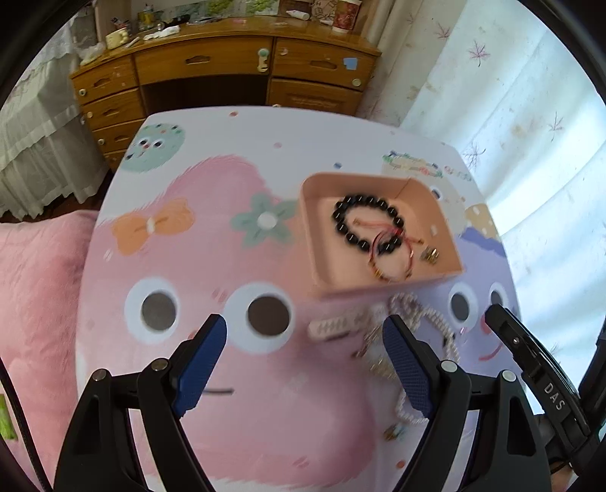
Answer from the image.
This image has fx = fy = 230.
what is distance of the surface at (x=491, y=265) to the camera
Measure in centimeters. Reply in plain English.
Answer: Close to 29.9 centimeters.
Distance, the surface at (x=420, y=383) to the surface at (x=241, y=128) (centimeters)? Reply in plain English.
Answer: They're about 37.4 centimeters apart.
the camera and the surface at (x=420, y=383) more than 3 centimeters apart? (Y/N)
Answer: Y.
how about the surface at (x=241, y=128), is it farther than 20 centimeters from the camera
(Y/N)
Answer: Y.
Let me know the depth of the surface at (x=484, y=368). Measure in centimeters. Reply in plain English.
Answer: I'd estimate 22.5 centimeters.
How long would a straight line from the surface at (x=221, y=76) to the surface at (x=420, y=433) be (centimeters)? Reply in plain English.
Answer: About 104.4 centimeters.
Which of these two is further from the camera: the surface at (x=221, y=76), the surface at (x=420, y=433)? Reply in plain English.
Answer: My answer is the surface at (x=221, y=76).
what is distance of the surface at (x=201, y=371) to the camera
Measure in centimeters. Reply in plain English.
Answer: Maybe 7.8 centimeters.
